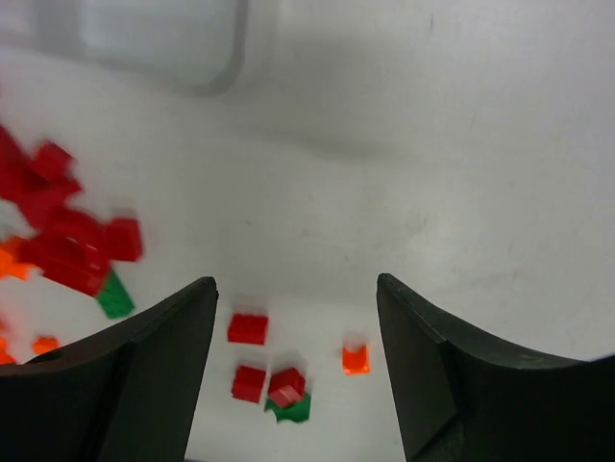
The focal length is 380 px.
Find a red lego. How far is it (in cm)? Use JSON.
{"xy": [248, 382], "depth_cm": 26.0}
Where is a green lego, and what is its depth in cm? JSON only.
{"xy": [113, 300], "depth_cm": 23.9}
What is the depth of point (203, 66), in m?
0.176
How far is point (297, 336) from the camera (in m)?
0.250
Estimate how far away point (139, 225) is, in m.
0.221
